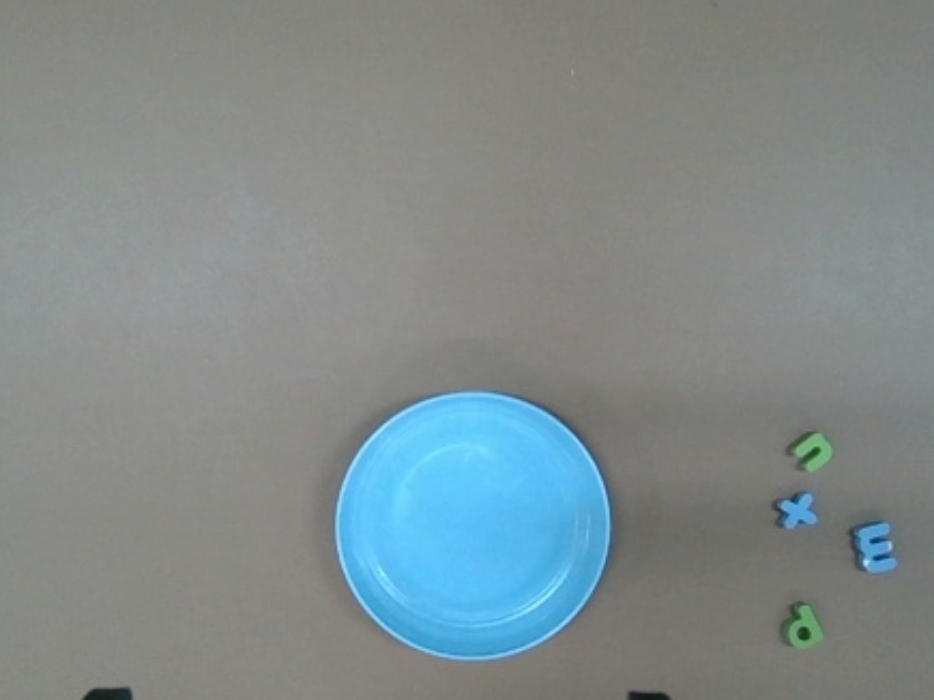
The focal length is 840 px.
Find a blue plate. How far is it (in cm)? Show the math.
Pixel: (471, 527)
Opposite edges: (336, 526), (610, 526)
Size in pixels = 610 − 336 = 274 px
Real size ≈ 20.0 cm
Depth = focal length × real size / size in pixels = 840 × 20.0 / 274 = 61.3 cm
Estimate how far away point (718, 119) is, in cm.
59.8
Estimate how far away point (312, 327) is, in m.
0.616
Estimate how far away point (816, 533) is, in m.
0.631
